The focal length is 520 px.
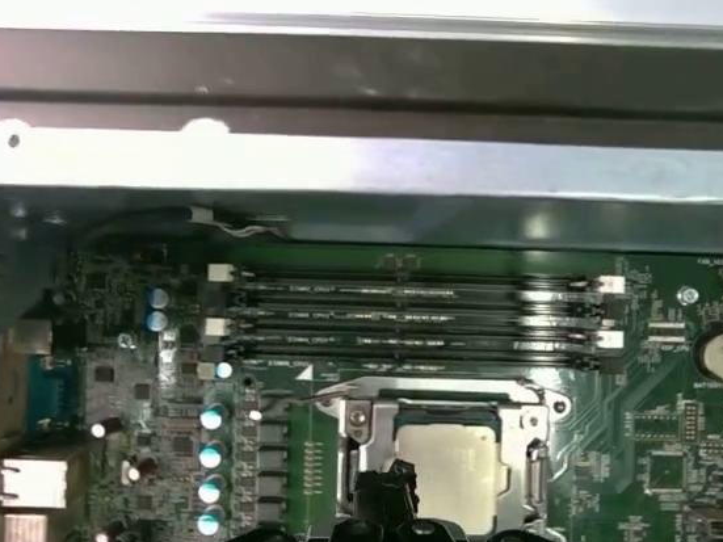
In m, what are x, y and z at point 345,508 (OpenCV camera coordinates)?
(-0.006, 0.094, 0.202)

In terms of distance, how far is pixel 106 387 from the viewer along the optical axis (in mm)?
209

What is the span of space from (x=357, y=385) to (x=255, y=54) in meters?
0.17

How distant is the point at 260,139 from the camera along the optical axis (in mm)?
62

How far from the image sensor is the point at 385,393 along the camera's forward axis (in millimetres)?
210

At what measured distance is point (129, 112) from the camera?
0.204 ft

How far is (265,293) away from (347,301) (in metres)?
0.03

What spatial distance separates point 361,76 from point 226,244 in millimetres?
160

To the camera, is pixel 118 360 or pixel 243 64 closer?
pixel 243 64

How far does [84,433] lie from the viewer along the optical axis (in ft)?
0.67

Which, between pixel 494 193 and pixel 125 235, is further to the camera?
pixel 125 235

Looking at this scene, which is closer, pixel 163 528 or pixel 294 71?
pixel 294 71

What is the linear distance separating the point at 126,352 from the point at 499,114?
192mm

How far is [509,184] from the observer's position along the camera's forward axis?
0.06 meters

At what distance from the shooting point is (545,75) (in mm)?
62

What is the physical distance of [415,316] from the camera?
0.21 m

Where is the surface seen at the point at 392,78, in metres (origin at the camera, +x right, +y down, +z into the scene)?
(0.004, -0.023, 0.062)

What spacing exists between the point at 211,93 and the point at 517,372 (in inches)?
7.16

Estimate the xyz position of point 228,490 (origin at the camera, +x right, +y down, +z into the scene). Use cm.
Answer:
(-5.4, 9.0, 20.7)

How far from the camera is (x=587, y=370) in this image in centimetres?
21.3

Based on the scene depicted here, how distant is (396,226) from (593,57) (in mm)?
130
